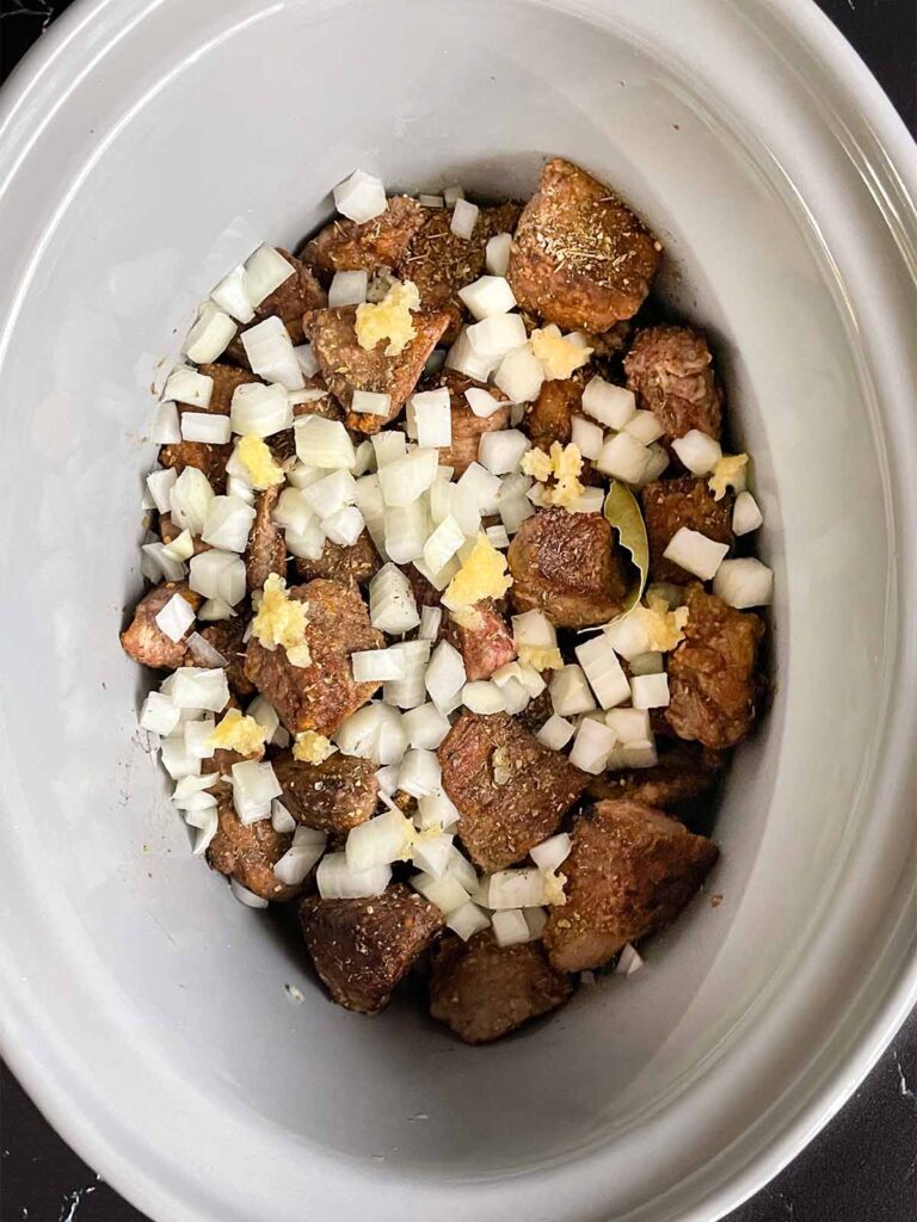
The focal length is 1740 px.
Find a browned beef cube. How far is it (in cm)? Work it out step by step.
Location: (622, 881)
Edges: (552, 962), (676, 820)
Span in pixels = sqrt((676 - 552)**2 + (962 - 820)**2) = 189 px
True span ~ 4.8 cm
Depth = focal length * true span / span in pixels = 1740 * 4.8 / 189 = 44.2 cm
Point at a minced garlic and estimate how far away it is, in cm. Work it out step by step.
Location: (283, 622)
Edges: (268, 578), (299, 665)
Span in pixels = sqrt((299 - 268)**2 + (665 - 578)**2) = 92 px
True span ~ 2.3 cm
Depth = focal length * true span / span in pixels = 1740 * 2.3 / 92 = 43.5 cm
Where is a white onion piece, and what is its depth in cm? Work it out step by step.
Location: (603, 671)
Edges: (590, 640), (617, 703)
Span in pixels = sqrt((617 - 590)**2 + (703 - 640)**2) = 69 px
True span ~ 1.8 cm
Depth = focal length * true span / span in pixels = 1740 * 1.8 / 69 = 45.4 cm
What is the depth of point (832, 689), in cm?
40.6
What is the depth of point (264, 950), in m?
0.46
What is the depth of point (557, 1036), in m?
0.45
